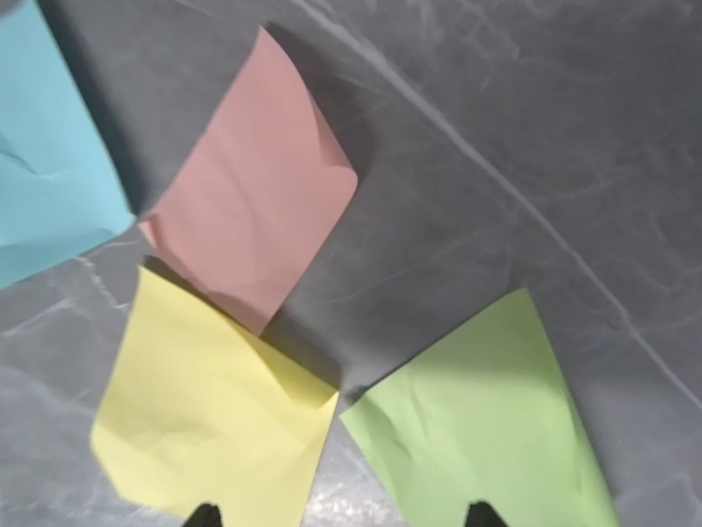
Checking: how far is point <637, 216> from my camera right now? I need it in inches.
roughly 5.4 inches
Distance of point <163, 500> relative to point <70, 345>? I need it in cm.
roughly 6.2 centimetres
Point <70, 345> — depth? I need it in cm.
roughly 14.8 centimetres
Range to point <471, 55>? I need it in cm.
roughly 13.7 centimetres
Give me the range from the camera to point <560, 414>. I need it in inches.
roughly 5.4 inches
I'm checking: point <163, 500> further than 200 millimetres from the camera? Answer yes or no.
no
